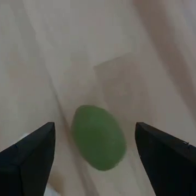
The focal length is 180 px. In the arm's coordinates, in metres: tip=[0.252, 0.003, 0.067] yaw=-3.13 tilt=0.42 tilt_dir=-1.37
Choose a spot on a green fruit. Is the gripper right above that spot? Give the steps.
Green fruit: at (98, 136)
Spot straight below the gripper: (97, 123)
Gap right in the image ≈ 0.001 m
Gap up in the image ≈ -0.011 m
Image right, in the arm's axes = (cos(yaw), sin(yaw)) = (cos(-3.13), sin(-3.13)) = (-1.000, -0.012)
Image up, in the arm's axes = (-sin(yaw), cos(yaw)) = (0.012, -1.000)
Move = gap right * image right + gap up * image up = 0.001 * (-1.000, -0.012) + (-0.011) * (0.012, -1.000) = (-0.001, 0.011) m
Goal = tip + move = (0.252, 0.003) + (-0.001, 0.011) = (0.251, 0.014) m
Length of the move = sqrt((-0.001)^2 + 0.011^2) = 0.011 m
Lined up (within 0.02 m)? 0.011 < 0.02, so yes
